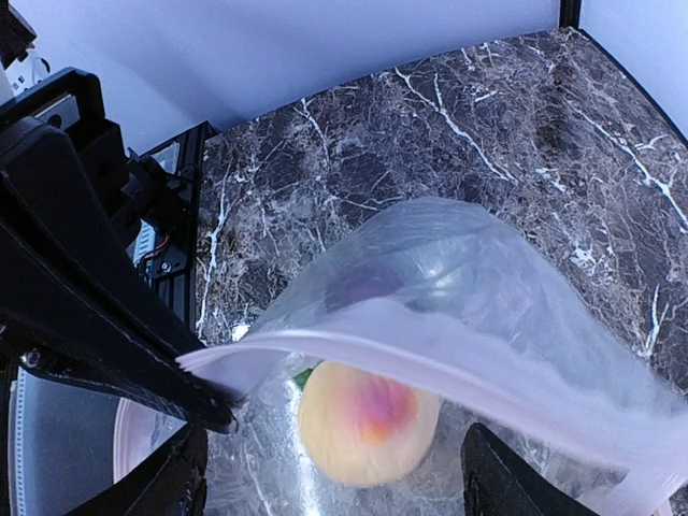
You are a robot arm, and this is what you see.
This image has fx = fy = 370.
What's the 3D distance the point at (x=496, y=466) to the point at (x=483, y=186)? Roughly 0.380 meters in a straight line.
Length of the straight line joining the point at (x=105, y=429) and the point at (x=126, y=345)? About 0.504 meters, straight-line.
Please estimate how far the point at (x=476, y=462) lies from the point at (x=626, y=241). Looks like 0.372 meters.
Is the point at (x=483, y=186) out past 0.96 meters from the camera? no
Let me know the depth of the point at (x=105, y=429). I'd say 0.415 meters.
